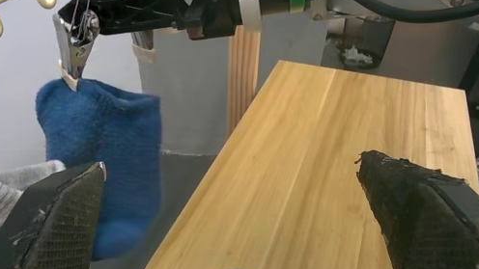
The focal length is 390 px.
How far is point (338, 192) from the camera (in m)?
0.400
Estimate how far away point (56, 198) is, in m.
0.074
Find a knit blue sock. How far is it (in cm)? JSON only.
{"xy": [105, 123], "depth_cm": 25.6}
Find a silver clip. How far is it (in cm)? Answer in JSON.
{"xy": [75, 40], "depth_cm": 20.2}
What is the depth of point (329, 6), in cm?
19.6
